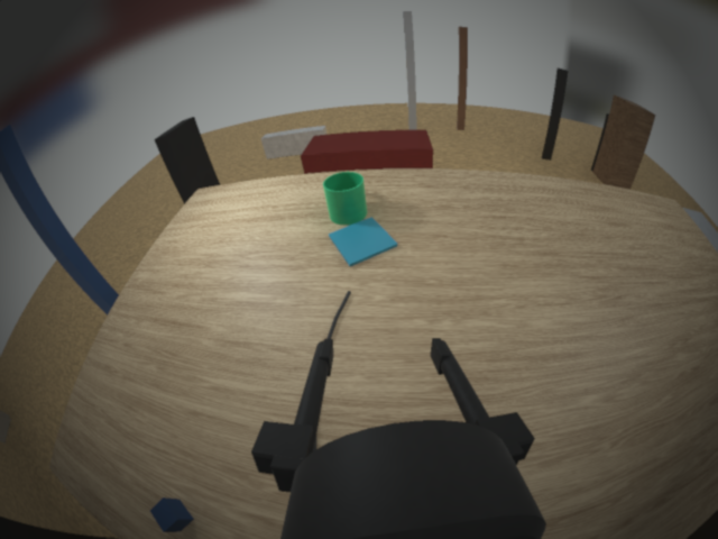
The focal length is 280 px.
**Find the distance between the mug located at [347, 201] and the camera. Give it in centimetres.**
52.2 cm.

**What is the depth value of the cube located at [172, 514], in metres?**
0.186 m.

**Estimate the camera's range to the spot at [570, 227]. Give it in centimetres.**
49.7 cm.

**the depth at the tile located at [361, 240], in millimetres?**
515 mm.

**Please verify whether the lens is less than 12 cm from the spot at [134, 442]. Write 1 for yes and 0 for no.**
0

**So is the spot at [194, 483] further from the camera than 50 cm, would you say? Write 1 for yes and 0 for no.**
0

